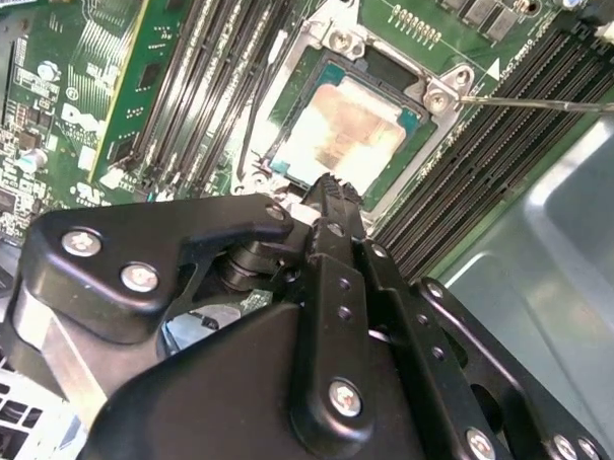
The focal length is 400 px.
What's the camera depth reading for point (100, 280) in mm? I'd say 65 mm.
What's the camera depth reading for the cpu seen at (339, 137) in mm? I'd say 170 mm.
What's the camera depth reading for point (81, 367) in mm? I'd say 62 mm.
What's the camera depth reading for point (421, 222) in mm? I'd say 200 mm.
